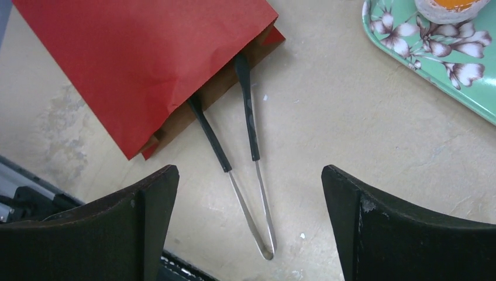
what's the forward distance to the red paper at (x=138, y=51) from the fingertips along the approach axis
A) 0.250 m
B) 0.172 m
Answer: B
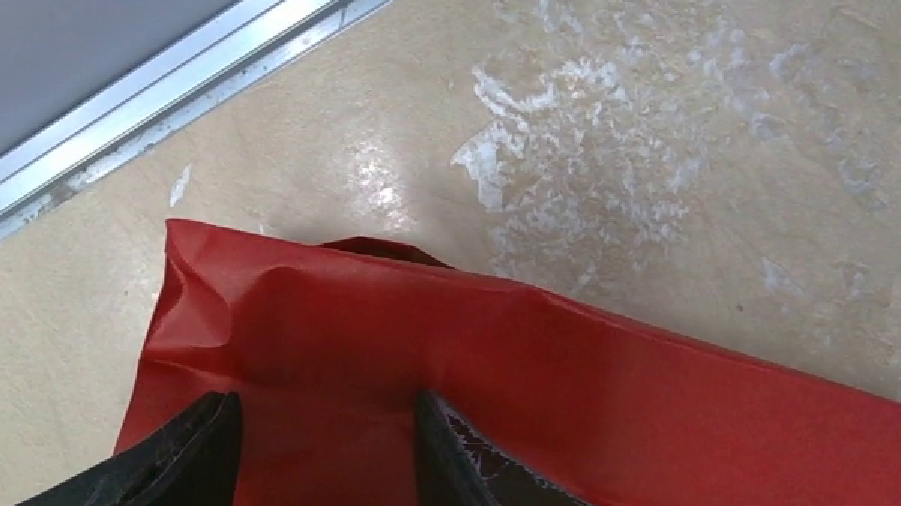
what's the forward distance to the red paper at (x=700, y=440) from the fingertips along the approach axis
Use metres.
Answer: 0.010 m
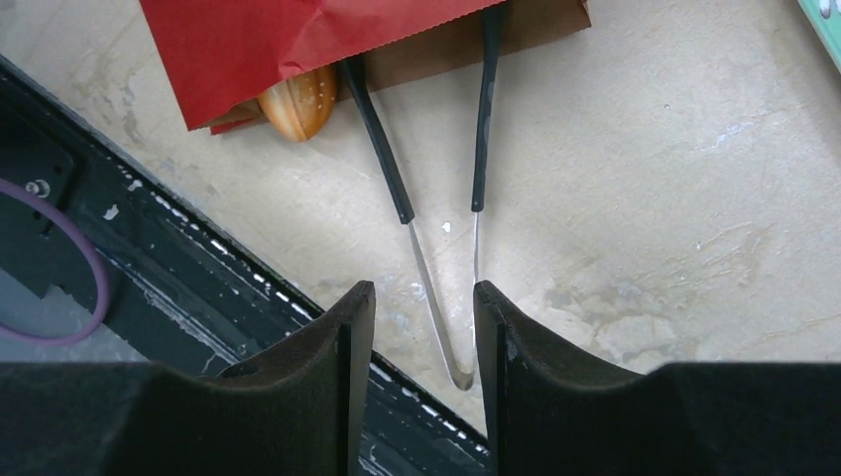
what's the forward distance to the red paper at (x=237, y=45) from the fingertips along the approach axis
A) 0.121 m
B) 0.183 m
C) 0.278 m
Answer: A
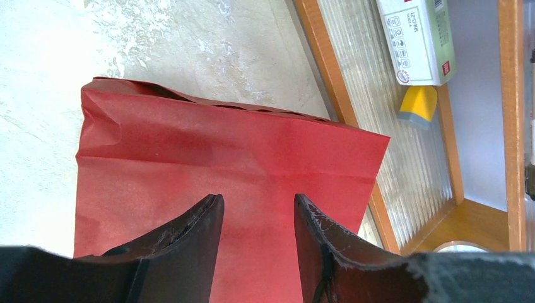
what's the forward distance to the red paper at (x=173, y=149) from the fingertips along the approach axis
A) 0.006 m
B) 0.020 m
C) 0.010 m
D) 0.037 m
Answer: D
